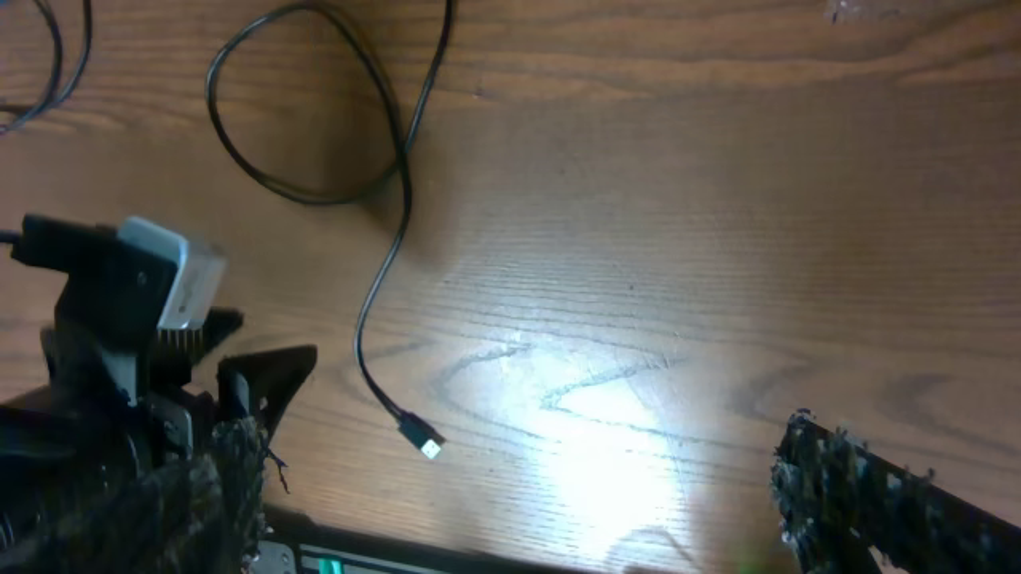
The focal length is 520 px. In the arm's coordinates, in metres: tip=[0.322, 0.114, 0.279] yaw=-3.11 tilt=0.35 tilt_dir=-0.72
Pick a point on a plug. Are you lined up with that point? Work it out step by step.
Plug: pixel (420, 432)
Going straight down, the gripper lands at: (612, 259)
Error right in the image ≈ -0.156 m
Error up in the image ≈ -0.159 m
Image right, in the arm's axes = (cos(yaw), sin(yaw)) = (cos(-3.11), sin(-3.11)) = (-1.000, -0.032)
Image up, in the arm's axes = (-sin(yaw), cos(yaw)) = (0.032, -1.000)
Move = error right × image right + error up × image up = -0.156 × (-1.000, -0.032) + (-0.159) × (0.032, -1.000) = (0.151, 0.164) m
New position = tip + move = (0.322, 0.114) + (0.151, 0.164) = (0.473, 0.278) m
Length of the move = √(0.151² + 0.164²) = 0.223 m
Lined up (within 0.02 m)? 0.223 ≥ 0.02, so no
